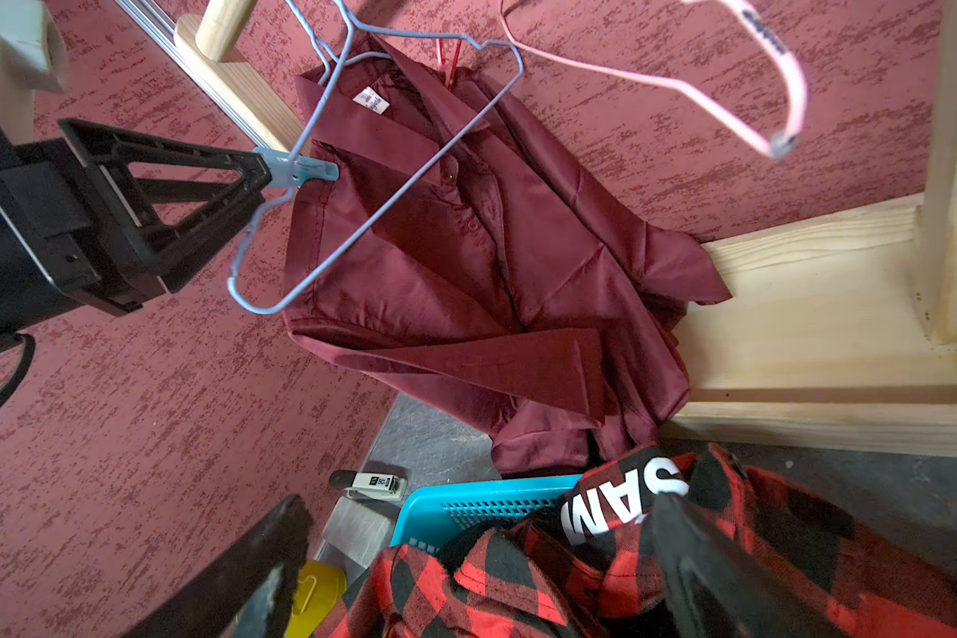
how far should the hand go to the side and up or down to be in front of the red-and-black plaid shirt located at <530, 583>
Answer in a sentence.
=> Correction is 1.4 in right and 6.6 in down.
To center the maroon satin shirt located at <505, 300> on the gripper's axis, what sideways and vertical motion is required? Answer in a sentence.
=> Shift 1.2 in right and 3.4 in down.
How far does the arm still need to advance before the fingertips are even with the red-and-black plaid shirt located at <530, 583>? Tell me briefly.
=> 3.0 in more.
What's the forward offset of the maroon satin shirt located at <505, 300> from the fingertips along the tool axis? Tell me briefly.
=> 12.4 in.
